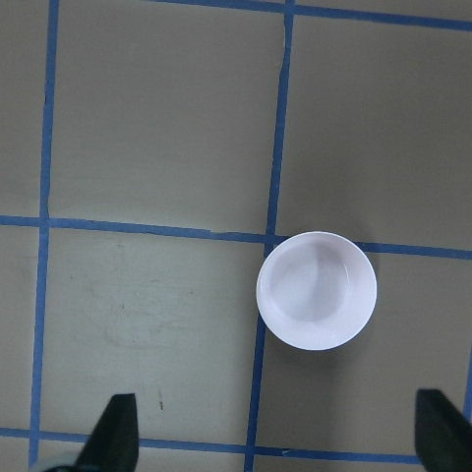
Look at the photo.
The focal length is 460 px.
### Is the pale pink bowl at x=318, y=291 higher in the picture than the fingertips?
Yes.

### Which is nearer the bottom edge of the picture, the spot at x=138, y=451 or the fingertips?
The spot at x=138, y=451 is closer to the bottom edge than the fingertips.

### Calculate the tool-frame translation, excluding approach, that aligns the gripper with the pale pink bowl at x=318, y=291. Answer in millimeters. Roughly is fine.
It's 73 millimetres right and 39 millimetres down.

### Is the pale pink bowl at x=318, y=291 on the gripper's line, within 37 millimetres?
no

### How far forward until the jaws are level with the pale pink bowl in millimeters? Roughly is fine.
It's 337 millimetres.

